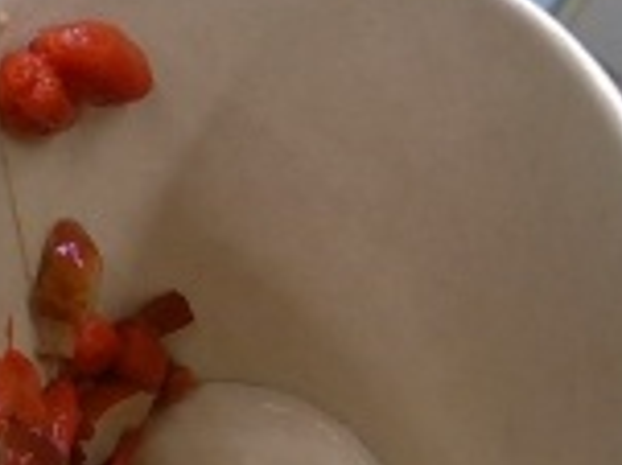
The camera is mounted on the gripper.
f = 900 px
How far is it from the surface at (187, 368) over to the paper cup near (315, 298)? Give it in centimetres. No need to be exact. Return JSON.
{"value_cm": 3}
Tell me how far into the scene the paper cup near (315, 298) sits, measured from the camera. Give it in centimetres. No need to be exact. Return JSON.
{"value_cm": 15}
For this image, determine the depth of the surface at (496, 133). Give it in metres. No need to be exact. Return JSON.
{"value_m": 0.10}
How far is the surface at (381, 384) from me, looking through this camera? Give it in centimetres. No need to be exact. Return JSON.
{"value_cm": 15}
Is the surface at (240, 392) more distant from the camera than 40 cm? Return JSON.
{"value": false}
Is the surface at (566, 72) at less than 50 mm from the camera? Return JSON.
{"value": false}
